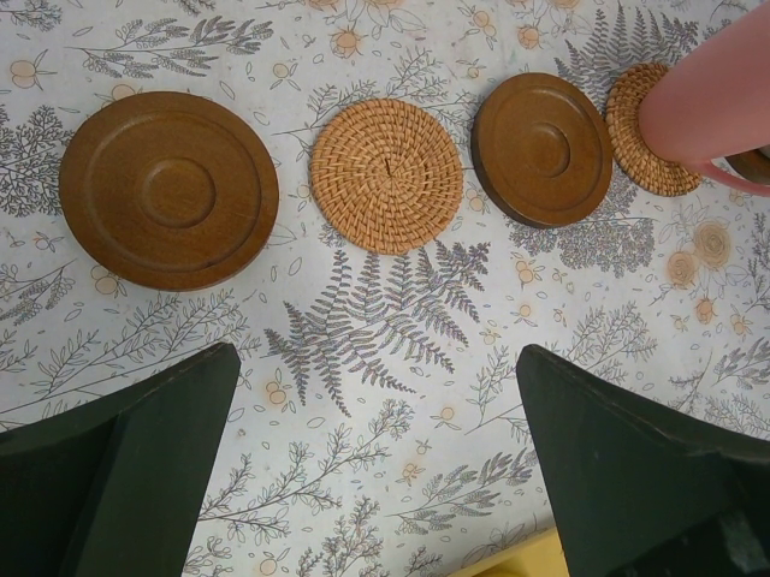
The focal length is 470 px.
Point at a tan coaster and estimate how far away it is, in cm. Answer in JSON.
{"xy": [386, 171], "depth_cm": 29.2}
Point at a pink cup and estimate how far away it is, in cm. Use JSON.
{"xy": [706, 111], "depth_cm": 29.7}
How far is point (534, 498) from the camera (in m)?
0.309
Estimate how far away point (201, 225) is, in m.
0.255
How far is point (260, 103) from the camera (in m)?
0.277
